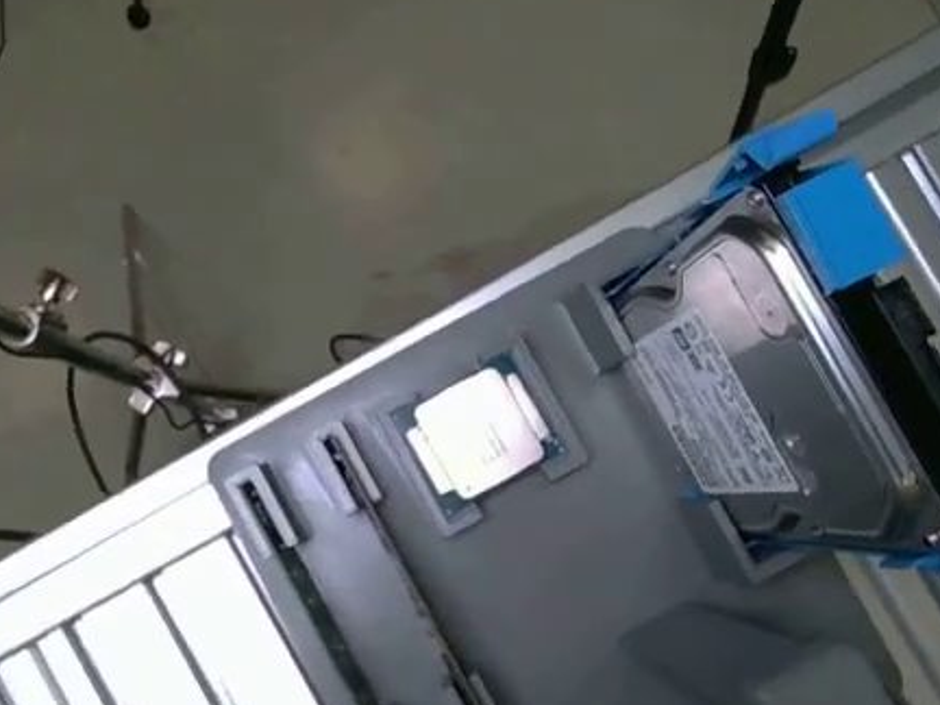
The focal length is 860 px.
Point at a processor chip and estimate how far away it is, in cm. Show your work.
Location: (481, 436)
Opposite edges: (420, 467), (534, 402)
Size in the image = sqrt((534 - 420)**2 + (467 - 402)**2) = 131 px
Real size ~ 5.1 cm
Distance from the camera = focal length * real size / size in the image = 860 * 5.1 / 131 = 33.5 cm
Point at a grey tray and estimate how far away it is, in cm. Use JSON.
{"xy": [623, 566], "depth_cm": 34.5}
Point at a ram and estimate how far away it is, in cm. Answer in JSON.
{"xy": [334, 640], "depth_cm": 33.2}
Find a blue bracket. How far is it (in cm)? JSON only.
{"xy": [843, 225], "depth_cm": 19.5}
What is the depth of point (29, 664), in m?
0.360
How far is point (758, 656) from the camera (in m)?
0.234
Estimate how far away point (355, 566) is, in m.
0.348
